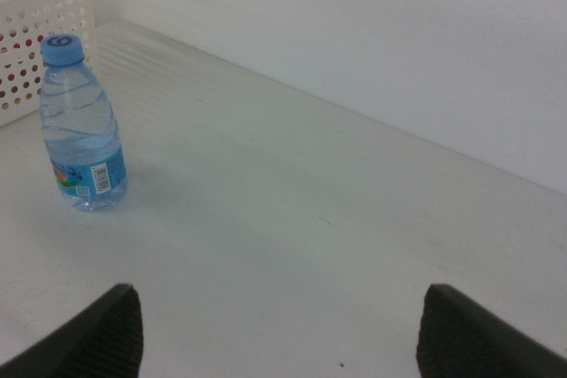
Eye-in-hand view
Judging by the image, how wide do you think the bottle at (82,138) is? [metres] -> 0.06 metres
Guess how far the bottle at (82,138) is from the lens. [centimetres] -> 41 centimetres
